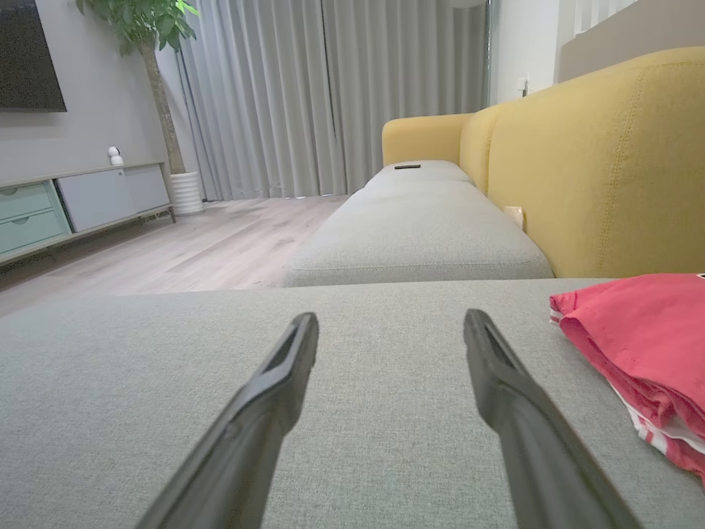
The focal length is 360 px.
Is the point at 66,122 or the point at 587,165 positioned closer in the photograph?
the point at 587,165

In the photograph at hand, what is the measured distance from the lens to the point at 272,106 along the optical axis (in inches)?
151.17

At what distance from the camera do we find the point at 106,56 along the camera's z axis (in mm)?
2949

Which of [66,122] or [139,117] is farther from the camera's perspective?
[139,117]

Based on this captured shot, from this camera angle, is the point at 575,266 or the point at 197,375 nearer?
the point at 197,375

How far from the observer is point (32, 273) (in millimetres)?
2159

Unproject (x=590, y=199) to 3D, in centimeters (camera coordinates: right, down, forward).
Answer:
(40.4, -11.2, 58.6)

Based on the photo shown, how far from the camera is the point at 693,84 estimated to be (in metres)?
0.47

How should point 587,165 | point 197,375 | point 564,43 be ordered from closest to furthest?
point 197,375 < point 587,165 < point 564,43

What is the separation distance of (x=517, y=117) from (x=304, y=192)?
10.440 ft

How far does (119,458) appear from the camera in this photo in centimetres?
25.1

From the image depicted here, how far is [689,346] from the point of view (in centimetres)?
21.3

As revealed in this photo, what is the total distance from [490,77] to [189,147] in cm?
300.9

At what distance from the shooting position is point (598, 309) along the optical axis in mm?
269

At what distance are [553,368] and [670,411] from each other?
87 millimetres

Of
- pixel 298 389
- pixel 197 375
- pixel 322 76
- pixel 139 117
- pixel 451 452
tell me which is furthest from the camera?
pixel 322 76

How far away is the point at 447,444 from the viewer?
8.81 inches

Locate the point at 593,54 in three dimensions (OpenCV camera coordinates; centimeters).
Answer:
(83.6, -73.6, 121.7)

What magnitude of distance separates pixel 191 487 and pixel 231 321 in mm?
383

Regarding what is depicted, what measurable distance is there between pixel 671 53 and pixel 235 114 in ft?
13.10

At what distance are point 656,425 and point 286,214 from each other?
3.10m

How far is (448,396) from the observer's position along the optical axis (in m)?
0.26

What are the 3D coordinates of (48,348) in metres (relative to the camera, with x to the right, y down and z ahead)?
(-0.337, 0.094, 0.415)
